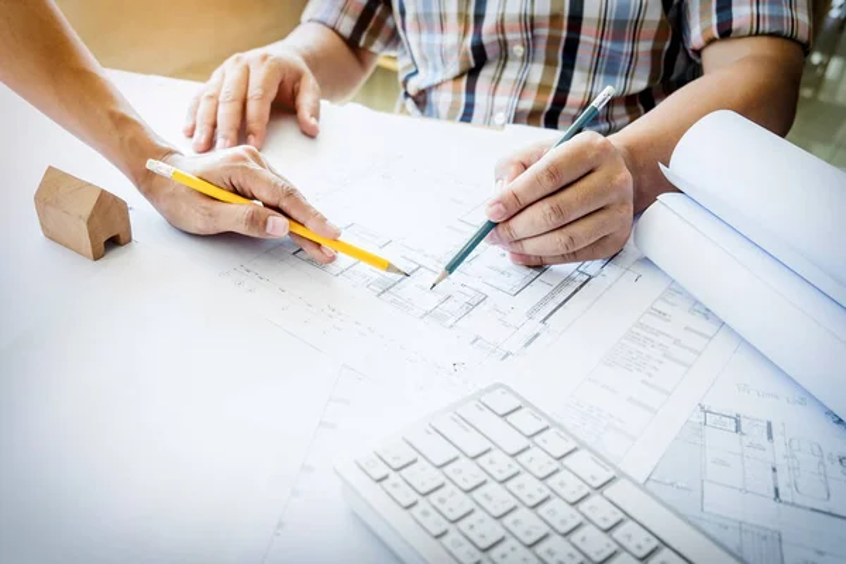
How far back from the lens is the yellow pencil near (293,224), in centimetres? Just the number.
52.9
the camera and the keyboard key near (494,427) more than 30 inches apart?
No.
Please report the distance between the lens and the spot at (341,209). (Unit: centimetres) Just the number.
58.6
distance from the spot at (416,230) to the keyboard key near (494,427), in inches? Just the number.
7.6
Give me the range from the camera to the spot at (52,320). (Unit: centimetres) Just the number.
47.3
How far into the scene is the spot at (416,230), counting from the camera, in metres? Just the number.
0.568
